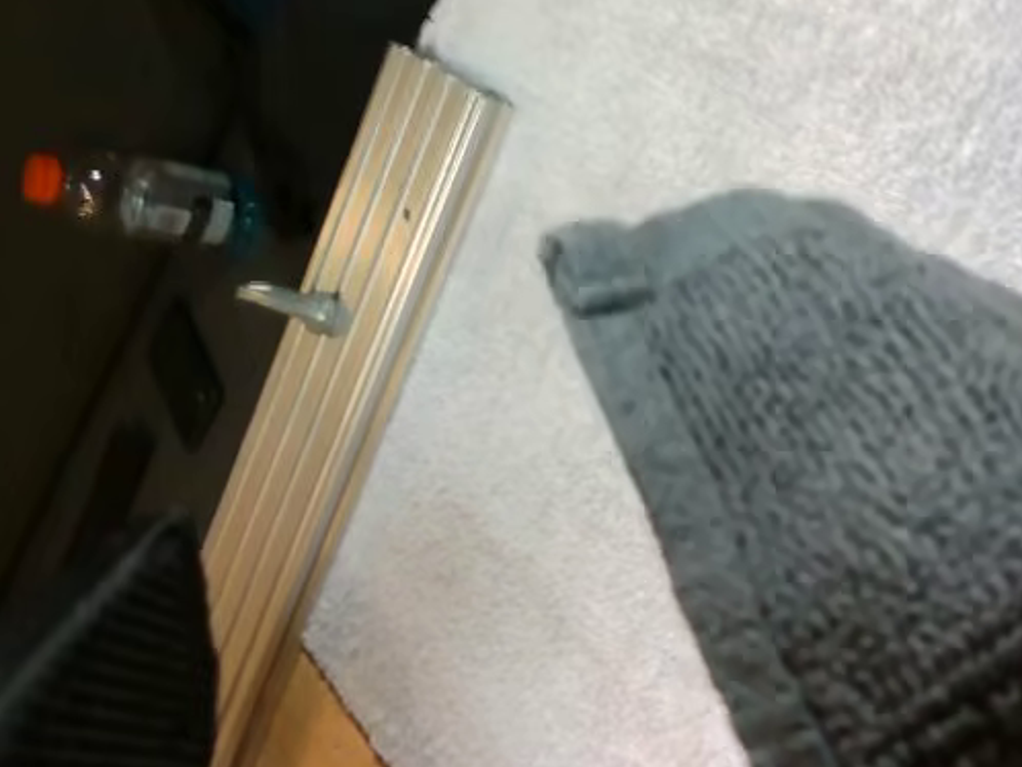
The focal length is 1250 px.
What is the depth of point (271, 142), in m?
0.975
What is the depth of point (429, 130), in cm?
50.2
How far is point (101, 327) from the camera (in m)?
1.229
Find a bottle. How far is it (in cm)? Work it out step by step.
Position in the image: (132, 195)
Edge pixels: (136, 235), (148, 158)
Apparent span = √((148 − 136)² + (235 − 158)²) = 78 px
Real span ≈ 6.8 cm
Distance from the camera = focal length × real span / apparent span = 1250 × 6.8 / 78 = 109.0 cm
